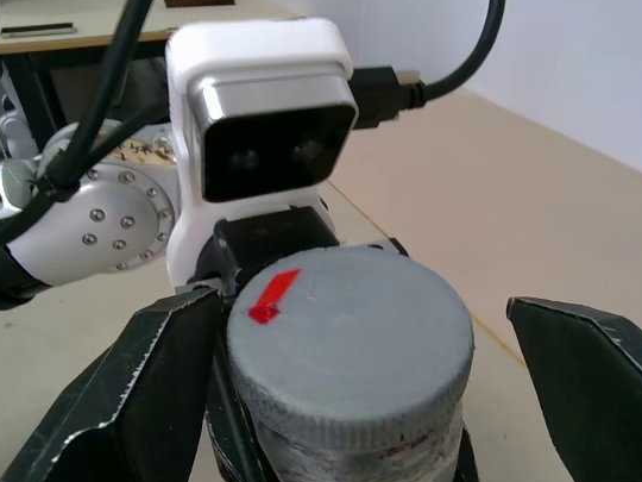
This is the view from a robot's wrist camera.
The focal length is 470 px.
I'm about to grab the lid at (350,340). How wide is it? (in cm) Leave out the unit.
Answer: 5
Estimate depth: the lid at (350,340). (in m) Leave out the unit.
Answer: 0.09
